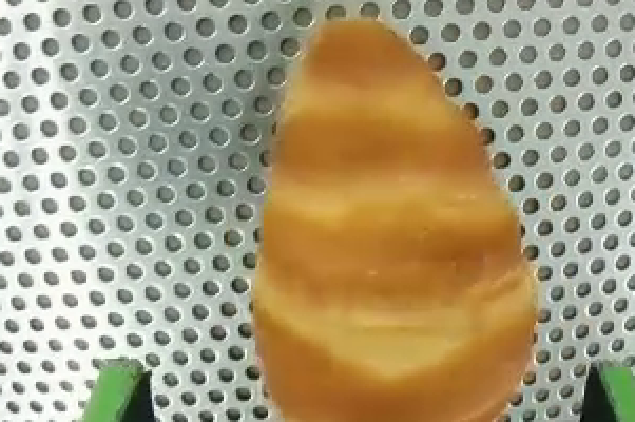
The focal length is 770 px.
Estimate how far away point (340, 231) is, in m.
0.160
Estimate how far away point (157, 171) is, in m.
0.193
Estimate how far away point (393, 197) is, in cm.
15.9
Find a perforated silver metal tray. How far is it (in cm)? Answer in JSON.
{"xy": [1, 20], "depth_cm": 18.0}
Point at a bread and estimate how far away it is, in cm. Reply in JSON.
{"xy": [395, 294], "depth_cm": 15.8}
